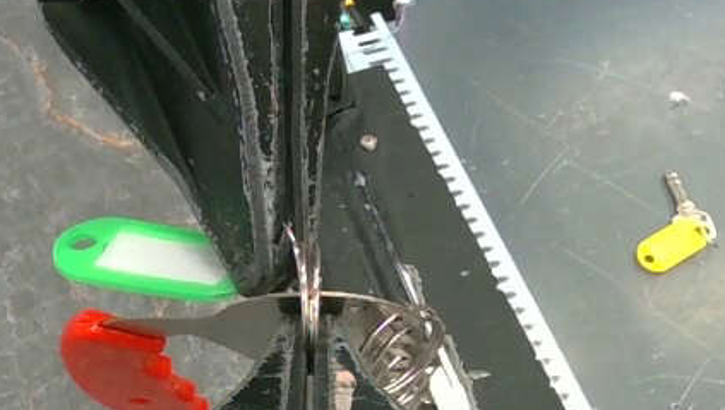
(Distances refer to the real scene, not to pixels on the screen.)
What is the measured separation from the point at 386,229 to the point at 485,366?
0.10 m

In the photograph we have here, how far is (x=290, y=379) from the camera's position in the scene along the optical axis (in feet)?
0.35

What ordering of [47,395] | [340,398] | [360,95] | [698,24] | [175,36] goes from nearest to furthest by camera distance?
1. [340,398]
2. [175,36]
3. [47,395]
4. [360,95]
5. [698,24]

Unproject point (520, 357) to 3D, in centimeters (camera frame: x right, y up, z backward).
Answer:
(8.8, -8.6, -42.0)

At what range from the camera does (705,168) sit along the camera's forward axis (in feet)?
1.64

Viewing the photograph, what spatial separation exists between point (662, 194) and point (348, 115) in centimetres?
20.9

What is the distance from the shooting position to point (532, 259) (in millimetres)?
455

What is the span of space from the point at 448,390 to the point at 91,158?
27.0 centimetres

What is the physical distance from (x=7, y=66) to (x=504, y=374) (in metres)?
0.40

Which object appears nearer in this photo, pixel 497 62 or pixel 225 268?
pixel 225 268

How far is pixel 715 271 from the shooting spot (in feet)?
1.50

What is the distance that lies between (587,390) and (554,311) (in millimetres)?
49

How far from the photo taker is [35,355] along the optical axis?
1.328 feet

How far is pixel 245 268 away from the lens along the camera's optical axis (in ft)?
0.48

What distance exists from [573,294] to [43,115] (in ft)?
1.19

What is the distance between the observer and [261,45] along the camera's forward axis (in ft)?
0.42

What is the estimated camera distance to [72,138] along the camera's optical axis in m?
0.49

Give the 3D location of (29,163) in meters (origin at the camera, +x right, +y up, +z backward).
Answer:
(-0.218, 0.027, -0.474)

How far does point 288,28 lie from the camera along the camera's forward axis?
0.13 meters

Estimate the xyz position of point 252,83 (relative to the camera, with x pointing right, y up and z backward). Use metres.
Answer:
(-0.019, 0.021, -0.129)

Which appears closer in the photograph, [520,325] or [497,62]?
[520,325]

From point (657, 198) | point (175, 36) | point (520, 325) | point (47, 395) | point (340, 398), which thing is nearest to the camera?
point (340, 398)

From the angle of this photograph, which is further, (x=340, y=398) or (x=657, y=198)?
(x=657, y=198)
